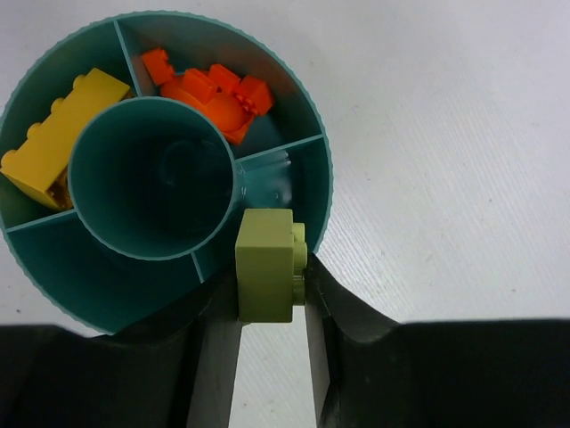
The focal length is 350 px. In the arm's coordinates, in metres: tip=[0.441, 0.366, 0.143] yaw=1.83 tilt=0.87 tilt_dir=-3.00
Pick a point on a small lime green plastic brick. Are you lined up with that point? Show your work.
Small lime green plastic brick: at (265, 262)
Going straight down, the gripper lands at: (274, 262)
Gap right in the picture ≈ -0.006 m
Gap up in the picture ≈ 0.004 m
Picture right, in the arm's axes = (cos(yaw), sin(yaw)) = (cos(1.83), sin(1.83)) = (-0.256, 0.967)
Picture up, in the arm's axes = (-sin(yaw), cos(yaw)) = (-0.967, -0.256)
Move = gap right * picture right + gap up * picture up = -0.006 * (-0.256, 0.967) + 0.004 * (-0.967, -0.256) = (-0.002, -0.007) m
Target = tip + move = (0.441, 0.366) + (-0.002, -0.007) = (0.439, 0.359) m
Length of the move = sqrt((-0.002)^2 + (-0.007)^2) = 0.007 m
Lined up (within 0.02 m)? 0.007 < 0.02, so yes
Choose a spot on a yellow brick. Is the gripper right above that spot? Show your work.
Yellow brick: at (58, 134)
Going straight down, the gripper lands at: (274, 262)
Gap right in the picture ≈ -0.093 m
Gap up in the picture ≈ 0.057 m
Picture right, in the arm's axes = (cos(yaw), sin(yaw)) = (cos(1.83), sin(1.83)) = (-0.256, 0.967)
Picture up, in the arm's axes = (-sin(yaw), cos(yaw)) = (-0.967, -0.256)
Move = gap right * picture right + gap up * picture up = -0.093 * (-0.256, 0.967) + 0.057 * (-0.967, -0.256) = (-0.031, -0.105) m
Target = tip + move = (0.441, 0.366) + (-0.031, -0.105) = (0.410, 0.261) m
Length of the move = sqrt((-0.031)^2 + (-0.105)^2) = 0.109 m
Lined up (within 0.02 m)? 0.109 >= 0.02, so no
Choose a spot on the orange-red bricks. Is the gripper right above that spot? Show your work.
Orange-red bricks: at (215, 89)
Going straight down, the gripper lands at: (274, 262)
Gap right in the picture ≈ -0.027 m
Gap up in the picture ≈ 0.085 m
Picture right, in the arm's axes = (cos(yaw), sin(yaw)) = (cos(1.83), sin(1.83)) = (-0.256, 0.967)
Picture up, in the arm's axes = (-sin(yaw), cos(yaw)) = (-0.967, -0.256)
Move = gap right * picture right + gap up * picture up = -0.027 * (-0.256, 0.967) + 0.085 * (-0.967, -0.256) = (-0.075, -0.048) m
Target = tip + move = (0.441, 0.366) + (-0.075, -0.048) = (0.366, 0.318) m
Length of the move = sqrt((-0.075)^2 + (-0.048)^2) = 0.089 m
Lined up (within 0.02 m)? 0.089 >= 0.02, so no
